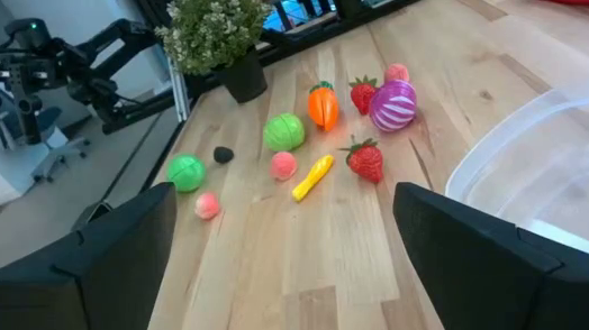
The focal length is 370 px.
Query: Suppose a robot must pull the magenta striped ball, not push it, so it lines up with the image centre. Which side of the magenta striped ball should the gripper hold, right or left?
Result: left
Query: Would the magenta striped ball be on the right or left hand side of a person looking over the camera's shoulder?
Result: right
